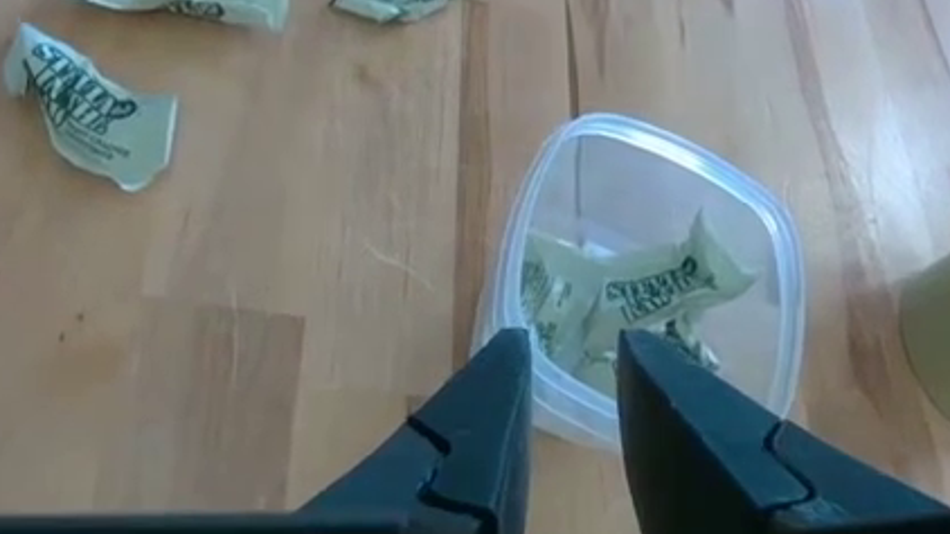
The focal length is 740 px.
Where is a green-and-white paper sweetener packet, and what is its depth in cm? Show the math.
Pixel: (106, 122)
Endpoints: (3, 71), (170, 154)
Span in pixels = sqrt((170 - 3)^2 + (154 - 71)^2) = 186 px
True span ≈ 5.0 cm
Distance = focal length * true span / span in pixels = 740 * 5.0 / 186 = 19.9 cm
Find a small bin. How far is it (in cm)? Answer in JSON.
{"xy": [622, 181], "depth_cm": 22.7}
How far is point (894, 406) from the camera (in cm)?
27.8
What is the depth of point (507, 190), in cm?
25.3
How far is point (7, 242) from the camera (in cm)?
18.8
